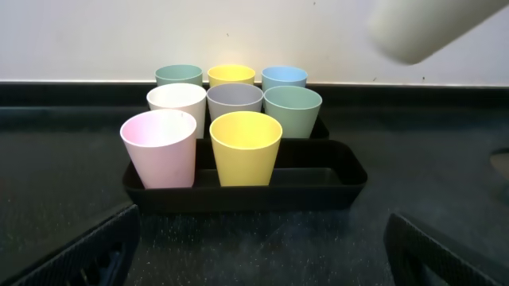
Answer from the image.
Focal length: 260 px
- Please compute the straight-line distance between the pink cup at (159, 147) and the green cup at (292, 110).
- 17.3 centimetres
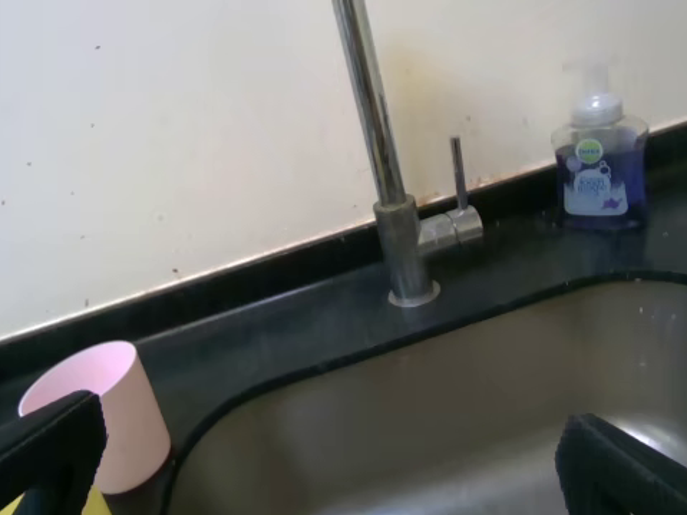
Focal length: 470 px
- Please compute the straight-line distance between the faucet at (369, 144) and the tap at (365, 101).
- 3.3 centimetres
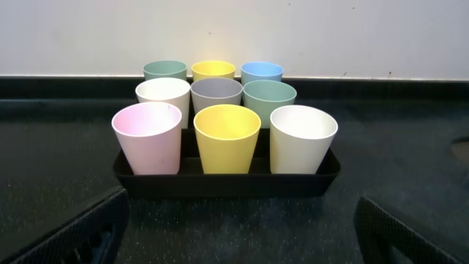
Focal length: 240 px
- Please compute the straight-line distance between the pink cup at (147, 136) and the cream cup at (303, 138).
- 16.4 centimetres
